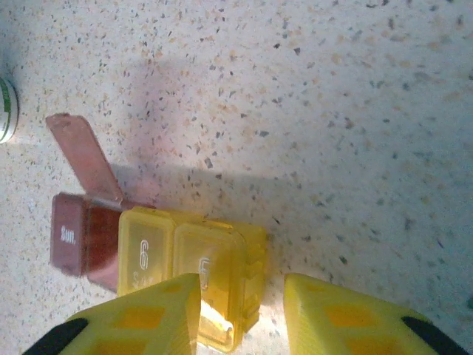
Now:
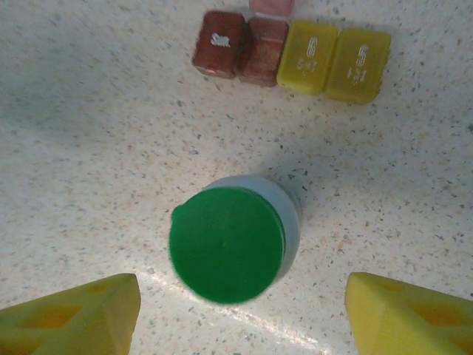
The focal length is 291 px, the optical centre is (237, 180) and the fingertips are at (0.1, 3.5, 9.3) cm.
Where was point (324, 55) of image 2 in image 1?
[159, 267]
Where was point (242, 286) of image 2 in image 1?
out of view
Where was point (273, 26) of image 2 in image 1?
[110, 216]
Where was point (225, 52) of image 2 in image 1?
[72, 250]
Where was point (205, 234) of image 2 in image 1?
out of view
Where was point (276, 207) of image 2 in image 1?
out of view
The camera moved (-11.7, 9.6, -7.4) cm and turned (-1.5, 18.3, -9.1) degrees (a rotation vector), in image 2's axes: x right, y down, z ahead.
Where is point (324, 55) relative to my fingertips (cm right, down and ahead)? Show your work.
Match in image 1: (159, 267)
Lens distortion: small
Corrected for the turn = (159, 267) rotated by (1.5, -18.3, 9.1) degrees = (32, 249)
Parallax in x = 32 - 324 = -292 px
Pixels from centre = 32 - 237 = -205 px
Depth = (focal length · move right - pixels from centre · move ahead) / parallax = (291 · (-11.7) - (-205) · (-7.4)) / (-292) = (-3404.7 - 1517) / (-292) = -4921.7 / (-292) = 16.9 cm
Right of the camera = (x - centre x) · depth / focal length = (324 - 237) · 16.9 / 291 = 5.1 cm
Down from the camera = (y - centre y) · depth / focal length = (55 - 180) · 16.9 / 291 = -7.3 cm
Offset = (right, down, depth) - fingertips = (5.1, -7.3, 16.9) - (0.1, 3.5, 9.3) = (5.0, -10.8, 7.6) cm
Between the fingers? no
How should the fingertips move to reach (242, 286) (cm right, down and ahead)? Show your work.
Match in image 1: out of view, so can't triangulate
Depth ≈ 9.4 cm
Right of the camera = (x - centre x) · depth / focal length = (242 - 237) · 9.4 / 291 = 0.2 cm
Down from the camera = (y - centre y) · depth / focal length = (286 - 180) · 9.4 / 291 = 3.4 cm
Offset = (right, down, depth) - fingertips = (0.2, 3.4, 9.4) - (0.1, 3.5, 9.3) = (0.1, -0.1, 0.1) cm
Between the fingers? yes
